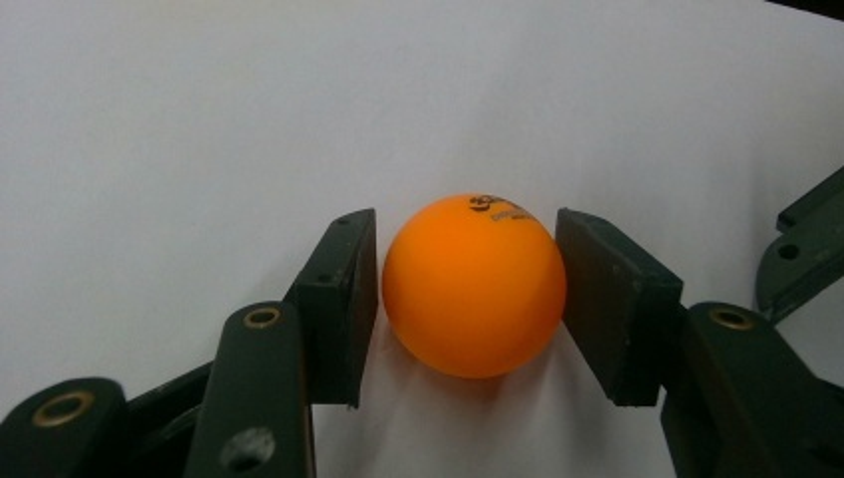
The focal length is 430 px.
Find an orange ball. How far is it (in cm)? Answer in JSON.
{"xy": [472, 289], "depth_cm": 7.1}
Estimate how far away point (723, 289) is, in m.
0.125
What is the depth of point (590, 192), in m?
0.139
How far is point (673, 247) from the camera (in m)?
0.131
